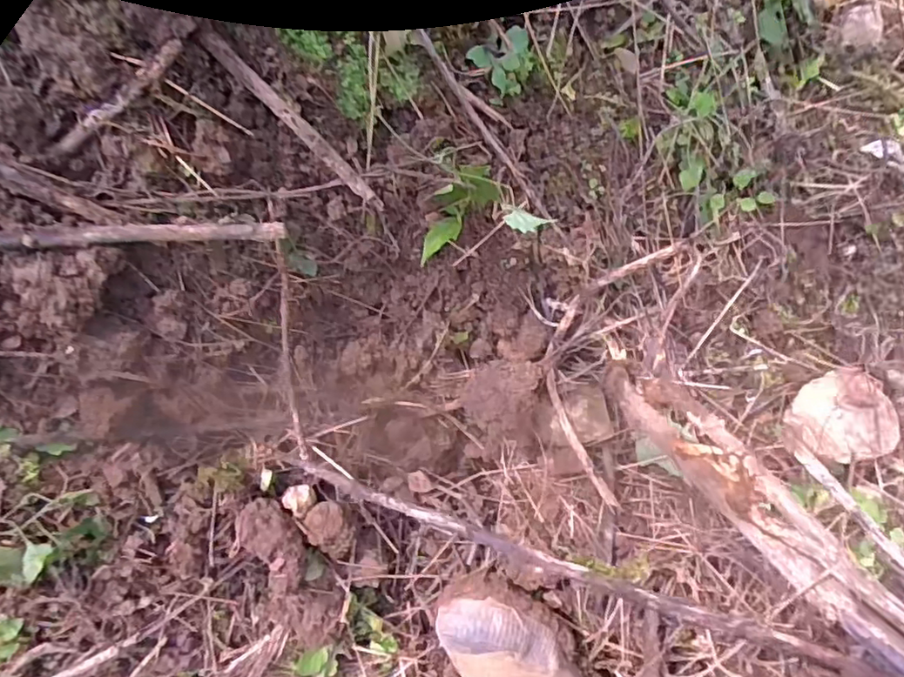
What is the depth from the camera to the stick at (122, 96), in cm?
35.9
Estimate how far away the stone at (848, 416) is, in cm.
54.4
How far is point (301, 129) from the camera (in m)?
0.386
